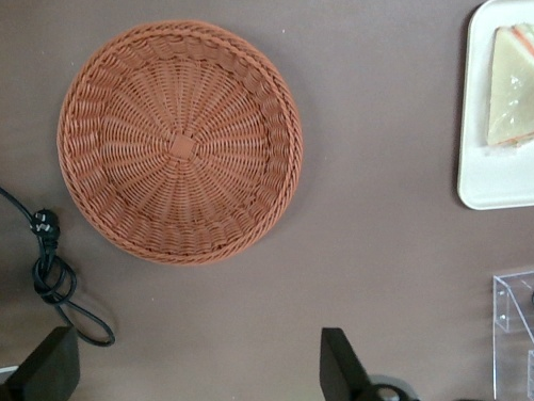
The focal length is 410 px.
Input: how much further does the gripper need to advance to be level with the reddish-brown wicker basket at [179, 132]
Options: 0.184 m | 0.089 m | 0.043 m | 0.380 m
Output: 0.380 m
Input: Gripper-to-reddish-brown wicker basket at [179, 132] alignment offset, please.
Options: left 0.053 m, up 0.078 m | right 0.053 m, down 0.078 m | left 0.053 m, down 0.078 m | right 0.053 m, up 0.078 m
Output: left 0.053 m, up 0.078 m
